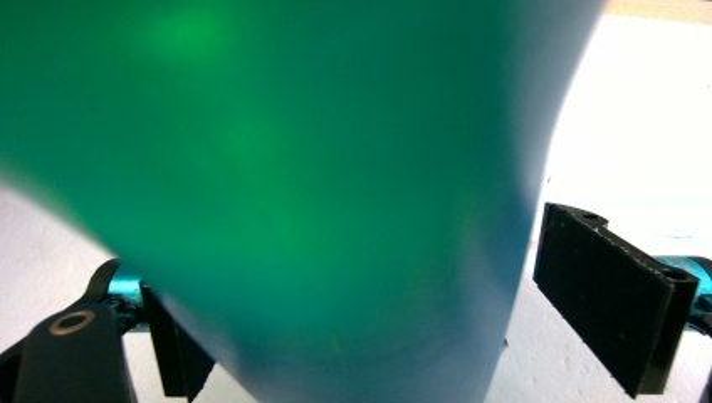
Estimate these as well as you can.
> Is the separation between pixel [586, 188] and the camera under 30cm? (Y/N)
Y.
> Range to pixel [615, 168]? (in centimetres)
18.9cm or so.
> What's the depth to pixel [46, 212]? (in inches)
9.3in from the camera.
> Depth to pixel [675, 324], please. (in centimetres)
It's roughly 6.6cm from the lens.
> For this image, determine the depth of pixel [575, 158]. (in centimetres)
Its depth is about 19.7cm.
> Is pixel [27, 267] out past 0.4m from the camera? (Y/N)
N.
